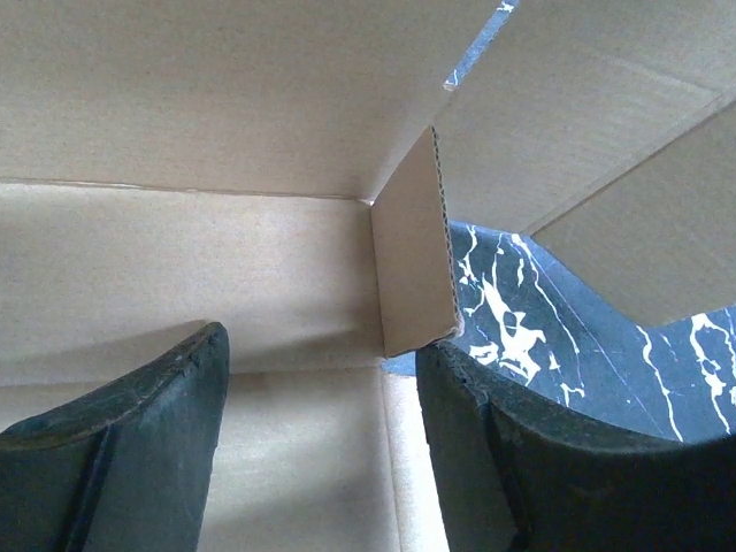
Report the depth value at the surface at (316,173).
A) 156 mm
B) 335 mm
A)
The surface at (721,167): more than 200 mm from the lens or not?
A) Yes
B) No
B)
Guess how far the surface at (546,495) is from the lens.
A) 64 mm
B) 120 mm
A)
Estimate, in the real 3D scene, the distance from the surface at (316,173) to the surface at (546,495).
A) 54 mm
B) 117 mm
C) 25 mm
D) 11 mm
B)
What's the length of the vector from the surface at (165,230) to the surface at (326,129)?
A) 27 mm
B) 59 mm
B)
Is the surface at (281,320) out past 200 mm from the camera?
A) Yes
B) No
B)
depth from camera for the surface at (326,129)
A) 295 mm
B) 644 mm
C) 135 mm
C)
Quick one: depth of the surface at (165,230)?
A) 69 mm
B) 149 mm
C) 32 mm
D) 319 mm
B)
